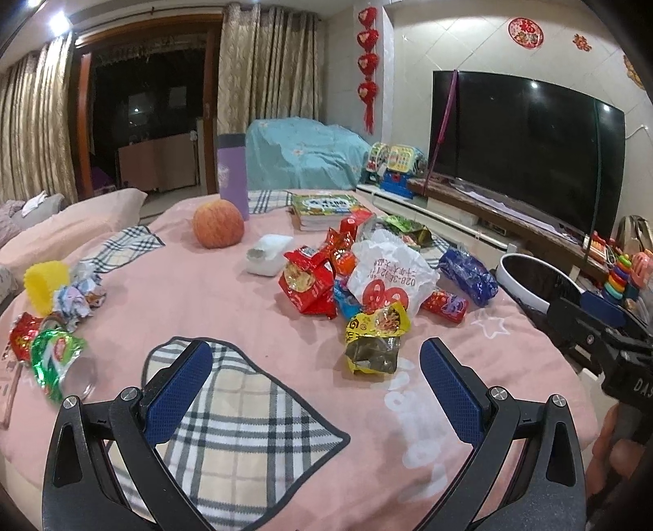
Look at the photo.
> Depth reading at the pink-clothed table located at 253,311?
27.7 centimeters
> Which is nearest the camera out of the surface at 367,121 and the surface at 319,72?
the surface at 367,121
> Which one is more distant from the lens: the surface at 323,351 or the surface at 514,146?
the surface at 514,146
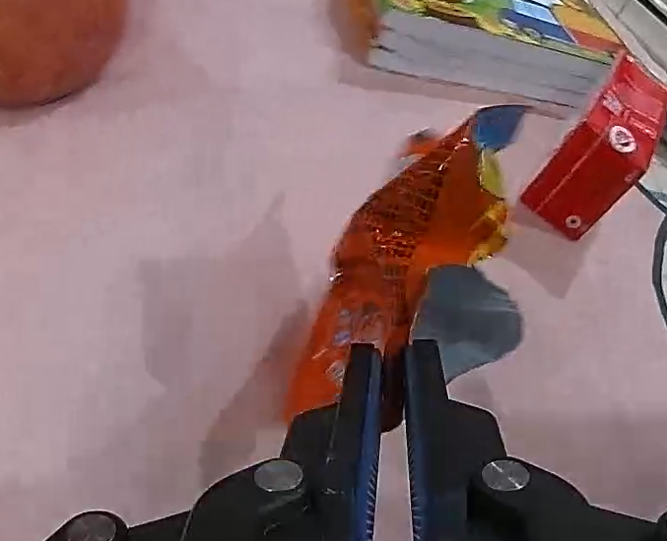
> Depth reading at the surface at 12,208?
17.2 centimeters
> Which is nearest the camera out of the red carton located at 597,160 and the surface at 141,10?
the red carton located at 597,160
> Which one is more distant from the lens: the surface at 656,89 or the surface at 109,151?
the surface at 656,89
